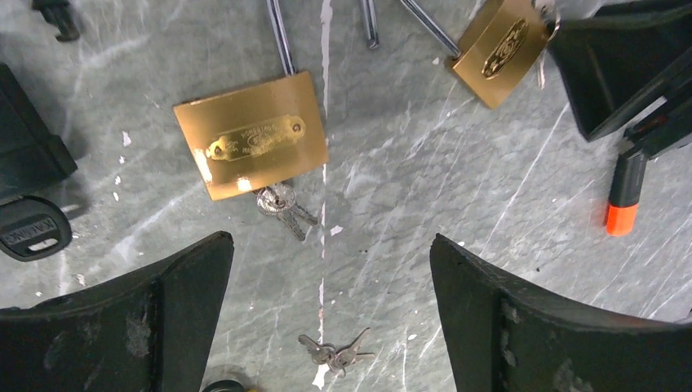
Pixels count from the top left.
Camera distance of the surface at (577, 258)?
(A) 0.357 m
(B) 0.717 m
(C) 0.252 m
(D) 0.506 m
(A)
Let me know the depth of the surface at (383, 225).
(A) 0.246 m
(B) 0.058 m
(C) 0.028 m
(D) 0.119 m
(A)
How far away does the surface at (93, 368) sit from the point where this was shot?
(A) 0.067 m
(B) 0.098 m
(A)
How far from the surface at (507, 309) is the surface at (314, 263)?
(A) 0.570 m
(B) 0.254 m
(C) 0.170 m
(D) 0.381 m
(C)
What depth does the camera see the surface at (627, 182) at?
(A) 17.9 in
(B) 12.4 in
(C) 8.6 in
(B)
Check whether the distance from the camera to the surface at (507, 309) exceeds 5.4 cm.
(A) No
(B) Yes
(B)
